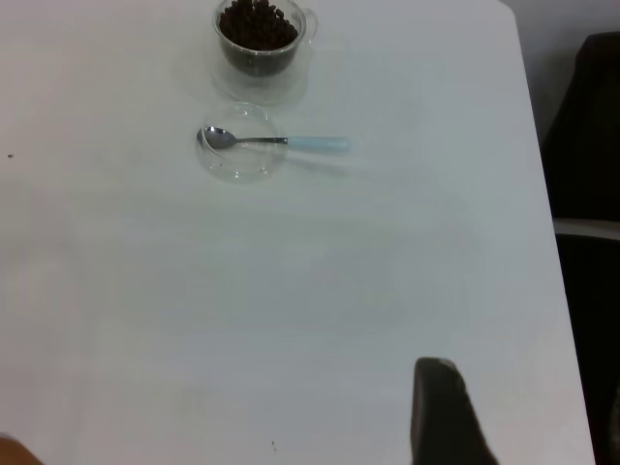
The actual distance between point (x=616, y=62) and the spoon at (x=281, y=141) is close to 52 centimeters.
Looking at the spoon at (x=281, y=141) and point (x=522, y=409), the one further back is the spoon at (x=281, y=141).
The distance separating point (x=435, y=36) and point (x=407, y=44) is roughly 4 centimeters.
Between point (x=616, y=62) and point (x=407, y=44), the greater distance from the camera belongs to point (x=616, y=62).
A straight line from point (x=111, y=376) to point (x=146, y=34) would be 38 centimeters long.
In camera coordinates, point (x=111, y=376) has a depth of 45 centimeters.
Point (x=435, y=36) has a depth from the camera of 69 centimeters.
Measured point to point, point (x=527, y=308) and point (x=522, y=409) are 9 centimeters apart.
